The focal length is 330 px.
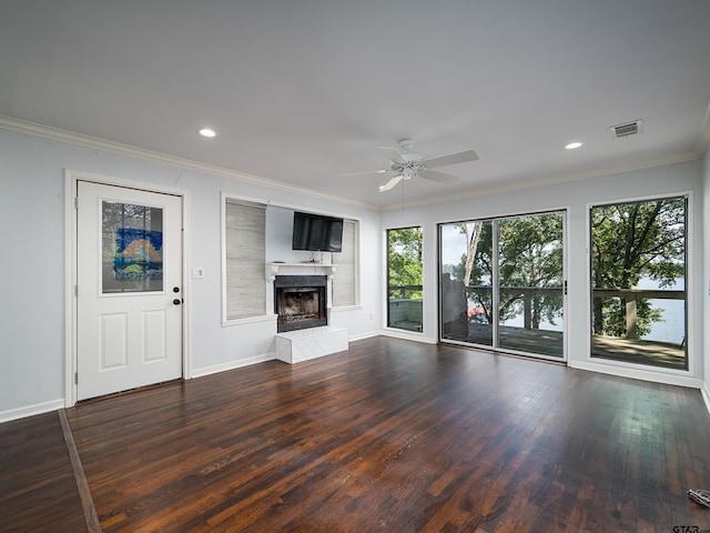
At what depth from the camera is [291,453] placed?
92.4 inches

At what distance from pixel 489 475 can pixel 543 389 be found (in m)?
1.92

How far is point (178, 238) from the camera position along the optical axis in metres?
3.89

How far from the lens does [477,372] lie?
4164mm

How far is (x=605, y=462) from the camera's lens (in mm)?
2240

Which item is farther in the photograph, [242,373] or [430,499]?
[242,373]

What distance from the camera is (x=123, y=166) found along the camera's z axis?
3.48 metres

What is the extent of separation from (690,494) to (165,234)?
4.84 meters

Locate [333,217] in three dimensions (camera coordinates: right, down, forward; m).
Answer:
(-0.36, -0.83, 5.54)

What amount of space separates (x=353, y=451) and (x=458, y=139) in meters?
2.89

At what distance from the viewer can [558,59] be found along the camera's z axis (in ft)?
6.61

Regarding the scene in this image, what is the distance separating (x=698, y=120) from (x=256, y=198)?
468 cm

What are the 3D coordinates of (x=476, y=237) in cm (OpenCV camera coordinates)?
(201, -49, 545)

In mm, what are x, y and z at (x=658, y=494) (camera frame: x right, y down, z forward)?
(1774, 1333, 1921)

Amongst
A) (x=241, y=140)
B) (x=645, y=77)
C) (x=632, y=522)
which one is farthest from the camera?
(x=241, y=140)

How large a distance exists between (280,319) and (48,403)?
2674mm

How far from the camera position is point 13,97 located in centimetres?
246

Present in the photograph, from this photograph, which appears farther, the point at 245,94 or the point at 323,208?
the point at 323,208

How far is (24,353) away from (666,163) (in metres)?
6.88

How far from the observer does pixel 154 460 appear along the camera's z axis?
89.8 inches

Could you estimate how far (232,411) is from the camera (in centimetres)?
305

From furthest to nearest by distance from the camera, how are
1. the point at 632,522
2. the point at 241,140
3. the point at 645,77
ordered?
the point at 241,140 > the point at 645,77 > the point at 632,522

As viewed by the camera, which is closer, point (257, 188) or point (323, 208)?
point (257, 188)
